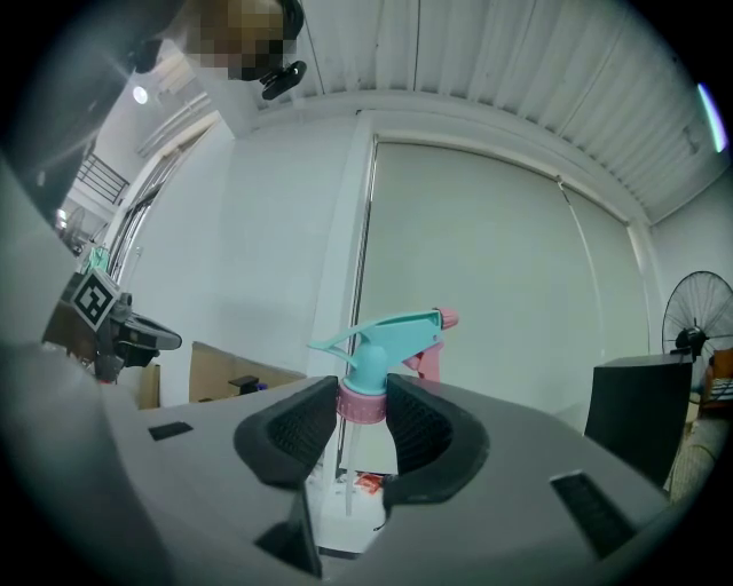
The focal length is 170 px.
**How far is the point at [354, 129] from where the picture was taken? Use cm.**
92.5 centimetres.

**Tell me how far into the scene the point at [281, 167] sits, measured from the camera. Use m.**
0.863 metres.

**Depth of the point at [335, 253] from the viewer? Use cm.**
63.3 centimetres.

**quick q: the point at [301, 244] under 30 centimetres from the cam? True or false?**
False.

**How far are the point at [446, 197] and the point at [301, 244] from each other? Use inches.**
34.0 inches.

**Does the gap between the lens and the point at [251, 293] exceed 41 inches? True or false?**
False.

